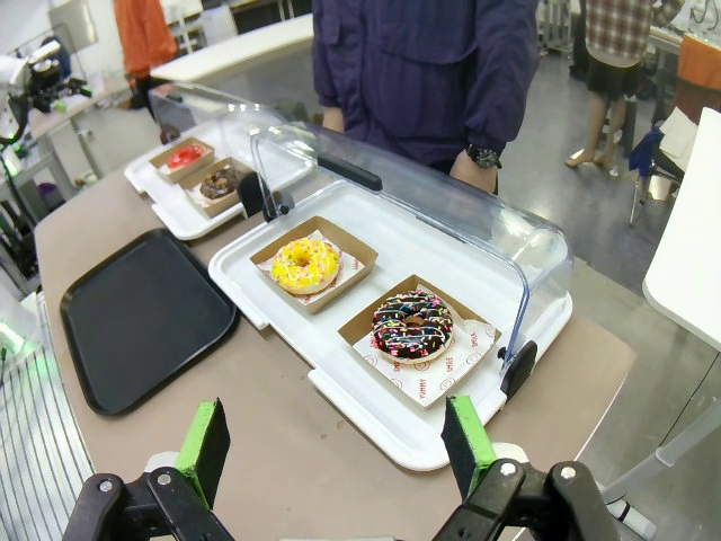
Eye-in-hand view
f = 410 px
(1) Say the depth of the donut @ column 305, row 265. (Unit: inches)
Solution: 22.0 in
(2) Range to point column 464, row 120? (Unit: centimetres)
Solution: 71.0 cm
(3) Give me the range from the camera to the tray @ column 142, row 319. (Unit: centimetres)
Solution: 56.4 cm
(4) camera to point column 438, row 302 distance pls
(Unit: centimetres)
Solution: 47.5 cm
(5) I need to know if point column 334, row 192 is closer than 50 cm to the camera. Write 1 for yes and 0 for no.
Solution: 0
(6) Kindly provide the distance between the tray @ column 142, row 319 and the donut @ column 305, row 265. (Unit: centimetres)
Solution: 27.3 cm
